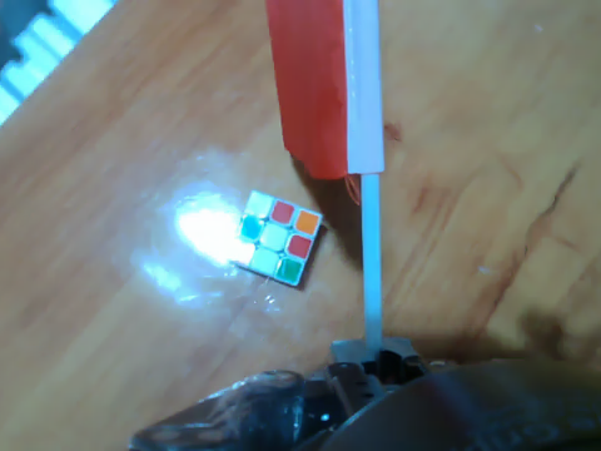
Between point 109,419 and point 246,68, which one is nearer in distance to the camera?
point 109,419

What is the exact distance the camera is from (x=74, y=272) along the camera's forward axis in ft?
1.476

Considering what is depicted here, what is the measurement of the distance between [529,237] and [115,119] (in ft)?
1.158

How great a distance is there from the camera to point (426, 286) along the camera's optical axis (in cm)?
46.4

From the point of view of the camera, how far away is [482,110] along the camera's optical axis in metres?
0.483

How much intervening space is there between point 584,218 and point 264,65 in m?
0.291

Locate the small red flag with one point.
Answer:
[369, 238]

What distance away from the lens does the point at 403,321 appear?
0.460m

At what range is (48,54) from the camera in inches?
18.41

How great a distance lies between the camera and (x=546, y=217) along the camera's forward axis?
1.560 feet

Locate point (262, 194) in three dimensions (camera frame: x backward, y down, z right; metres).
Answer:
(-0.426, -0.023, -0.029)

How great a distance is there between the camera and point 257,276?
45.7 cm

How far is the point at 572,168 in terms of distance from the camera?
481 millimetres

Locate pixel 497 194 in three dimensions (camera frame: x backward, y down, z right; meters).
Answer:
(-0.475, -0.025, 0.161)

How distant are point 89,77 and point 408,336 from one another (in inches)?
13.32

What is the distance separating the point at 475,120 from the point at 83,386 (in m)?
0.384

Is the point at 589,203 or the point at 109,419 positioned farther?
the point at 589,203
